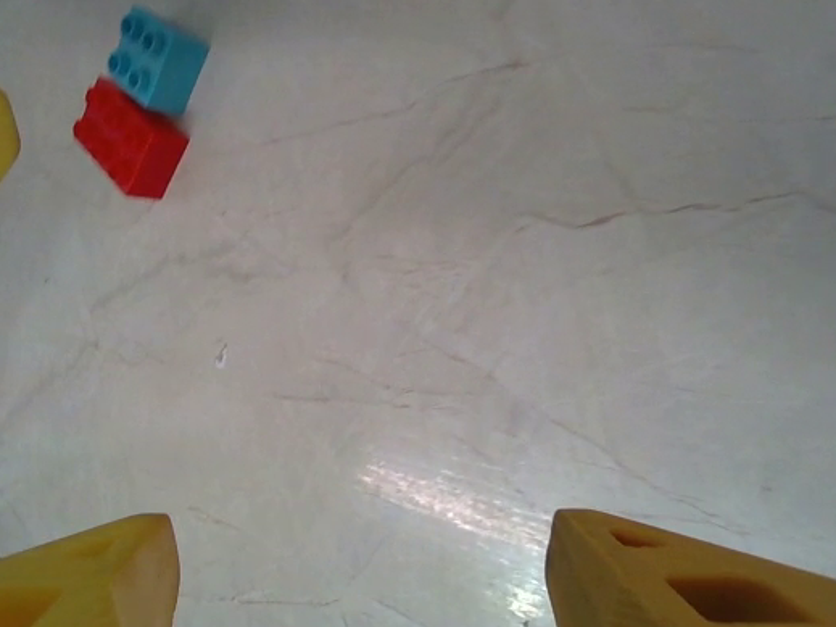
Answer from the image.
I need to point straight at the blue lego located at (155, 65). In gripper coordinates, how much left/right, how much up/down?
To center the blue lego located at (155, 65) on the tool axis, the gripper moves 81 millimeters to the left and 48 millimeters up.
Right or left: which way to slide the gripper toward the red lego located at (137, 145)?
My answer: left.
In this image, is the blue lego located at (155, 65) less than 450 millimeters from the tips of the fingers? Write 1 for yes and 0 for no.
1
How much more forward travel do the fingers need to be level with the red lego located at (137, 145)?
The red lego located at (137, 145) is 198 millimeters ahead.
